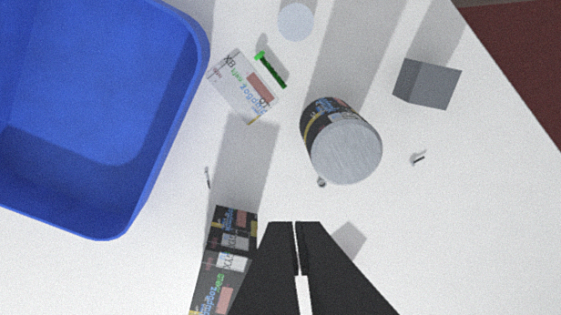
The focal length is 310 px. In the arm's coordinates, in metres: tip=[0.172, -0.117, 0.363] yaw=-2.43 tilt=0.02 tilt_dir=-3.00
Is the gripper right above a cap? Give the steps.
Cap: pixel (295, 22)
Spot straight below the gripper: (270, 86)
Gap right in the image ~ 0.029 m
Gap up in the image ~ 0.077 m
Image right, in the arm's axes = (cos(yaw), sin(yaw)) = (cos(-2.43), sin(-2.43)) = (-0.757, -0.653)
Image up, in the arm's axes = (-sin(yaw), cos(yaw)) = (0.653, -0.757)
Move = gap right * image right + gap up * image up = 0.029 * (-0.757, -0.653) + 0.077 * (0.653, -0.757) = (0.028, -0.077) m
New position = tip + move = (0.172, -0.117) + (0.028, -0.077) = (0.200, -0.194) m
Distance to move = sqrt(0.028**2 + (-0.077)**2) = 0.082 m
Lined up (within 0.02 m)? 0.082 >= 0.02, so no
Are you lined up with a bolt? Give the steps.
Bolt: pixel (270, 68)
Spot straight below the gripper: (270, 86)
Gap right in the image ~ 0.000 m
Gap up in the image ~ 0.024 m
Image right, in the arm's axes = (cos(yaw), sin(yaw)) = (cos(-2.43), sin(-2.43)) = (-0.757, -0.653)
Image up, in the arm's axes = (-sin(yaw), cos(yaw)) = (0.653, -0.757)
Move = gap right * image right + gap up * image up = 0.000 * (-0.757, -0.653) + 0.024 * (0.653, -0.757) = (0.016, -0.018) m
New position = tip + move = (0.172, -0.117) + (0.016, -0.018) = (0.188, -0.135) m
Distance to move = sqrt(0.016**2 + (-0.018)**2) = 0.024 m
Lined up (within 0.02 m)? 0.024 >= 0.02, so no
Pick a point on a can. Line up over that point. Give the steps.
Can: pixel (340, 142)
Spot straight below the gripper: (270, 86)
Gap right in the image ~ 0.066 m
Gap up in the image ~ -0.037 m
Image right, in the arm's axes = (cos(yaw), sin(yaw)) = (cos(-2.43), sin(-2.43)) = (-0.757, -0.653)
Image up, in the arm's axes = (-sin(yaw), cos(yaw)) = (0.653, -0.757)
Move = gap right * image right + gap up * image up = 0.066 * (-0.757, -0.653) + (-0.037) * (0.653, -0.757) = (-0.074, -0.015) m
New position = tip + move = (0.172, -0.117) + (-0.074, -0.015) = (0.098, -0.132) m
Distance to move = sqrt((-0.074)**2 + (-0.015)**2) = 0.076 m
Lined up already (within 0.02 m)? 0.076 >= 0.02, so no
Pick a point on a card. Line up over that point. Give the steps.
Card: pixel (241, 87)
Spot straight below the gripper: (270, 86)
Gap right in the image ~ -0.037 m
Gap up in the image ~ -0.001 m
Image right, in the arm's axes = (cos(yaw), sin(yaw)) = (cos(-2.43), sin(-2.43)) = (-0.757, -0.653)
Image up, in the arm's axes = (-sin(yaw), cos(yaw)) = (0.653, -0.757)
Move = gap right * image right + gap up * image up = -0.037 * (-0.757, -0.653) + (-0.001) * (0.653, -0.757) = (0.027, 0.025) m
New position = tip + move = (0.172, -0.117) + (0.027, 0.025) = (0.199, -0.092) m
Distance to move = sqrt(0.027**2 + 0.025**2) = 0.037 m
Lined up already (within 0.02 m)? 0.037 >= 0.02, so no
